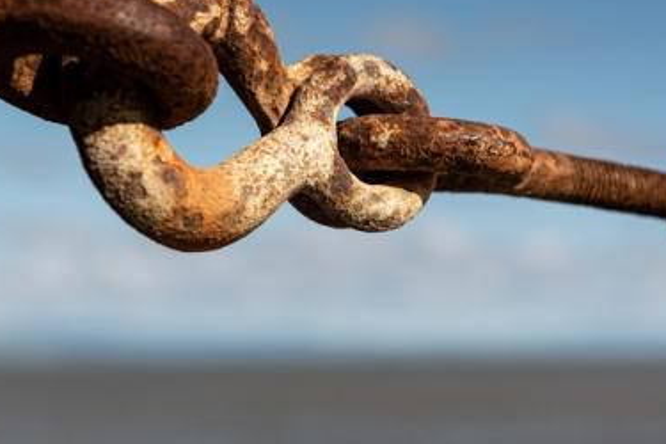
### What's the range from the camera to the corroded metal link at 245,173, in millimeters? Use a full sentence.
Looking through the camera, the corroded metal link at 245,173 is about 402 millimeters away.

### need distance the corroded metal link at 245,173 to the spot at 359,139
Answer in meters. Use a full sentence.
The corroded metal link at 245,173 and the spot at 359,139 sit about 0.056 meters from each other.

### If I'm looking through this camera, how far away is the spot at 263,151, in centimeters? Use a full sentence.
The camera sees the spot at 263,151 at a depth of 41.3 centimeters.

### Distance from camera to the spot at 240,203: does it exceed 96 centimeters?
no

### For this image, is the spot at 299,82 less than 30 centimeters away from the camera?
no

